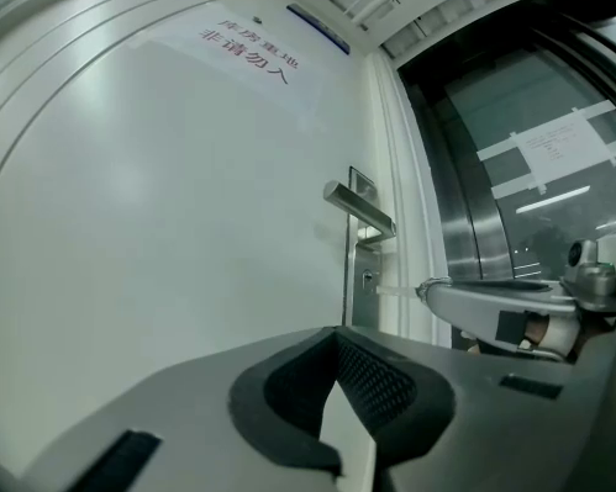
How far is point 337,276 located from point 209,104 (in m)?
0.281

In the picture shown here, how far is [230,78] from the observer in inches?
8.05

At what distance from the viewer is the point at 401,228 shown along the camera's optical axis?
0.316 m

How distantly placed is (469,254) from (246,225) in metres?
0.572

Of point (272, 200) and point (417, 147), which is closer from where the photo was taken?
point (272, 200)

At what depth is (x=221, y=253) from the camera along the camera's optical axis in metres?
0.173

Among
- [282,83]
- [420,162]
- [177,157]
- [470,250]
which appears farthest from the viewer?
[420,162]

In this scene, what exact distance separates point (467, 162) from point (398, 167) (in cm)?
48.1

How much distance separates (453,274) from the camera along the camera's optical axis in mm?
429

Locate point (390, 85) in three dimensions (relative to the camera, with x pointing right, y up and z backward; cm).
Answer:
(29.2, 60.2, -51.0)

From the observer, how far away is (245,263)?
185 millimetres

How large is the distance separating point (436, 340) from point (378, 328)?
0.134 metres

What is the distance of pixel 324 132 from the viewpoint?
297 millimetres

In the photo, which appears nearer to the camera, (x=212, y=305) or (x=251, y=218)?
(x=212, y=305)

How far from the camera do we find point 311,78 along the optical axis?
31.3 cm

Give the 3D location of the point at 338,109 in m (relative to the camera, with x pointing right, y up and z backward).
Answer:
(0.060, 0.300, -0.342)

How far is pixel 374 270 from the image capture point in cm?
27.9
